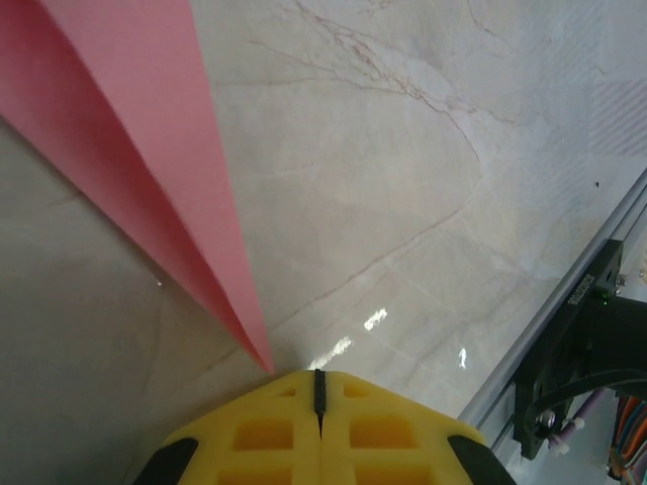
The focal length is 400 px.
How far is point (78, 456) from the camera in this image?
61 mm

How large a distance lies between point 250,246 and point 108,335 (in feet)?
0.09

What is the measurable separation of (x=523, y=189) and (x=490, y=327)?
63mm

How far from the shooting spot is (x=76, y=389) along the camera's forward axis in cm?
5.9

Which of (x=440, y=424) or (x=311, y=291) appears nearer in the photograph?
(x=440, y=424)

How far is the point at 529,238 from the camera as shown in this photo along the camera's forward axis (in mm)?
192

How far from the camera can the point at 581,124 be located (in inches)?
8.60

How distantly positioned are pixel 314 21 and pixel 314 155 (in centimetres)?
2.6

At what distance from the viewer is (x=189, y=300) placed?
0.230 feet

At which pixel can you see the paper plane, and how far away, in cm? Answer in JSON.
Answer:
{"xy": [152, 152], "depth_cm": 5.9}

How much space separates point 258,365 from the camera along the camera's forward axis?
84 millimetres

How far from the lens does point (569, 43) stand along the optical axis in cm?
18.2

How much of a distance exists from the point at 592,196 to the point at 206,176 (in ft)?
0.95

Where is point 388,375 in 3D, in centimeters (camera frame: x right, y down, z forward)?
(2.2, 4.1, 12.2)

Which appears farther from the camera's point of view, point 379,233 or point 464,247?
point 464,247

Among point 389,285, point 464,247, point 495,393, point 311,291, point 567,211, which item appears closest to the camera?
point 311,291

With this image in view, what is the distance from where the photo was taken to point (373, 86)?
0.09 meters

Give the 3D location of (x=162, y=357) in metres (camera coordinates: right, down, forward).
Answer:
(-0.027, 0.020, 0.068)
